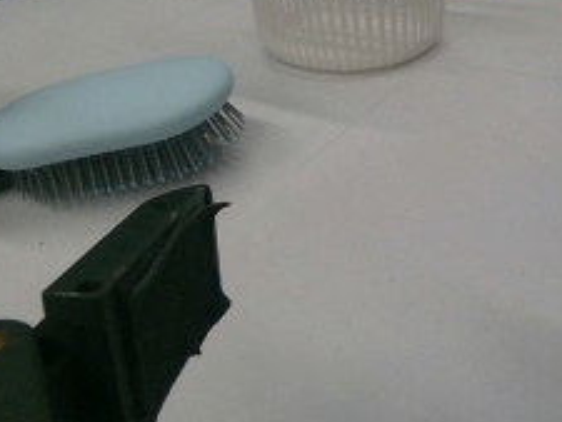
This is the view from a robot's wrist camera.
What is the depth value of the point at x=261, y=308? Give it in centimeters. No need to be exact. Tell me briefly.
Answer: The point at x=261, y=308 is at a depth of 19 cm.
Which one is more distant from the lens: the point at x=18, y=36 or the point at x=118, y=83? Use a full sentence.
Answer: In this photo, of the point at x=18, y=36 and the point at x=118, y=83, the more distant one is the point at x=18, y=36.
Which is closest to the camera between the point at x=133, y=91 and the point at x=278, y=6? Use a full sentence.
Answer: Between the point at x=133, y=91 and the point at x=278, y=6, the one that comes first in depth is the point at x=133, y=91.
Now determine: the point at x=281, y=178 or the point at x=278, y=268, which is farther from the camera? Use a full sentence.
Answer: For the point at x=281, y=178 versus the point at x=278, y=268, the deeper object is the point at x=281, y=178.
